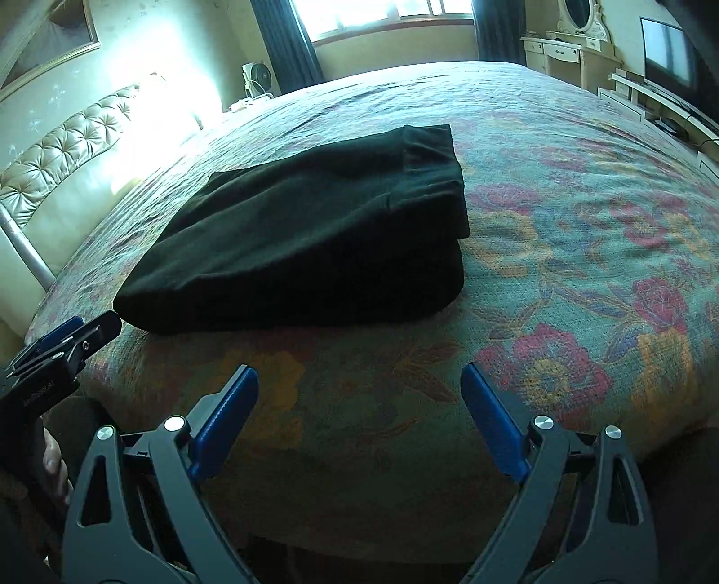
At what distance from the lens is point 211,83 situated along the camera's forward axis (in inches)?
54.75

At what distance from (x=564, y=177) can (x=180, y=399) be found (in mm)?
411

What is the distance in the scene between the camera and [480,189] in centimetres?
23.1

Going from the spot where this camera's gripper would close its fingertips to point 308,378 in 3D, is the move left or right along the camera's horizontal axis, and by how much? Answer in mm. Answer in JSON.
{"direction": "left", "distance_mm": 32}

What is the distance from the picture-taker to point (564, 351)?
123mm

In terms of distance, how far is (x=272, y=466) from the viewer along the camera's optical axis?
125mm

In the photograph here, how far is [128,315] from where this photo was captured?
0.191 m

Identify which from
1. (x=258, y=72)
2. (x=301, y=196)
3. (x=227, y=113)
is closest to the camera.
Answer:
(x=301, y=196)

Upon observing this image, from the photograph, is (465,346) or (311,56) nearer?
(465,346)

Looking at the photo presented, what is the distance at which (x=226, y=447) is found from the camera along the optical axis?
0.254 ft

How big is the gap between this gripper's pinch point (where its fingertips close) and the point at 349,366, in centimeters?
2.5

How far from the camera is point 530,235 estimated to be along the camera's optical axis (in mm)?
186

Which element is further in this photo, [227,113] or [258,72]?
[258,72]

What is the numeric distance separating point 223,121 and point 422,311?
1.608 metres

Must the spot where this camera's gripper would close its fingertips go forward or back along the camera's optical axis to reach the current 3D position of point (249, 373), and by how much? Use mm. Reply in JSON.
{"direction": "back", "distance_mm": 23}

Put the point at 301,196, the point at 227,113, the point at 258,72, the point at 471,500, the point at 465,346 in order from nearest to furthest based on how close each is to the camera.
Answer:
the point at 471,500 → the point at 465,346 → the point at 301,196 → the point at 227,113 → the point at 258,72

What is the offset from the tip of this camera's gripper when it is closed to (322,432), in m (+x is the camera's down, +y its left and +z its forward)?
(0.039, 0.022, 0.004)

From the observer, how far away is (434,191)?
0.470ft

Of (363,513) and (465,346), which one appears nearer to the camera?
(363,513)

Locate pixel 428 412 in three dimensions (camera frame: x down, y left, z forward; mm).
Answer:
(61, -34, 127)

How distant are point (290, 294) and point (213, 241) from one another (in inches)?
3.68

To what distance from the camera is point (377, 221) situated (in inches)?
5.69

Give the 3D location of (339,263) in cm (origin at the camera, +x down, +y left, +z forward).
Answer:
(-1.6, 1.2, 15.2)

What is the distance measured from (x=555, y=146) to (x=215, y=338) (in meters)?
0.450

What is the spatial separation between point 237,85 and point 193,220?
256.8 cm

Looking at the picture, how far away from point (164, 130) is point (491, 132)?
1582 mm

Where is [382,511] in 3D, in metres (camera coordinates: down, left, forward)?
(0.104, -0.010, 0.101)
